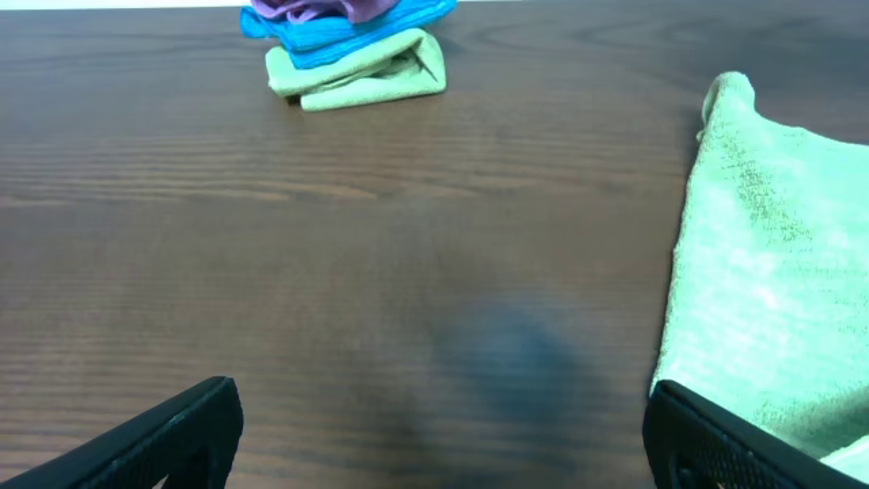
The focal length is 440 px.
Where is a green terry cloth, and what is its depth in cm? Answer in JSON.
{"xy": [394, 69], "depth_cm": 39.1}
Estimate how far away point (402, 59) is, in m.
0.39
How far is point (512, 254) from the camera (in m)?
0.28
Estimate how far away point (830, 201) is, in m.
0.30
